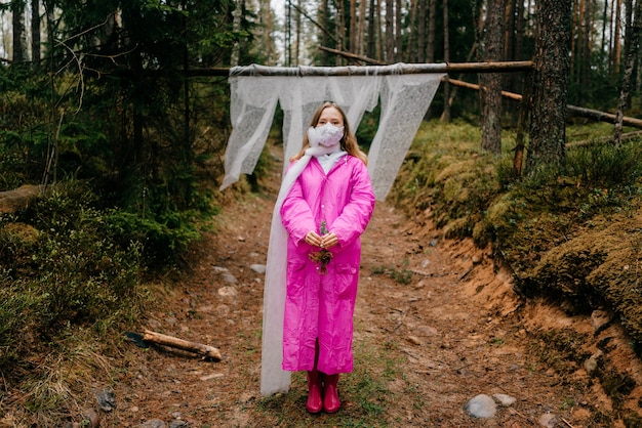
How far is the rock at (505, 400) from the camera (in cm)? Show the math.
Endpoints: (492, 395), (515, 401)
Actual size ~ 19.7 cm
Size in the image = sqrt((515 - 492)**2 + (401 - 395)**2) = 24 px
Focal length ~ 430 px
Depth = focal length * actual size / size in the image = 430 * 19.7 / 24 = 353.0 cm
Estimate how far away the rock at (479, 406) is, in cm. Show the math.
Endpoints: (465, 406), (497, 406)
Actual size ~ 25.3 cm
Size in the image = 497 - 465 = 32 px
Depth = focal length * actual size / size in the image = 430 * 25.3 / 32 = 340.0 cm
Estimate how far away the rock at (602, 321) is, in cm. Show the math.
Endpoints: (595, 309), (595, 334)
Actual size ~ 19.4 cm
Size in the image = 334 - 309 = 25 px
Depth = focal length * actual size / size in the image = 430 * 19.4 / 25 = 333.7 cm
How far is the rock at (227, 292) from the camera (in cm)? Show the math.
Endpoints: (217, 291), (237, 292)
Actual size ~ 26.9 cm
Size in the image = sqrt((237 - 217)**2 + (292 - 291)**2) = 20 px
Depth = focal length * actual size / size in the image = 430 * 26.9 / 20 = 578.4 cm
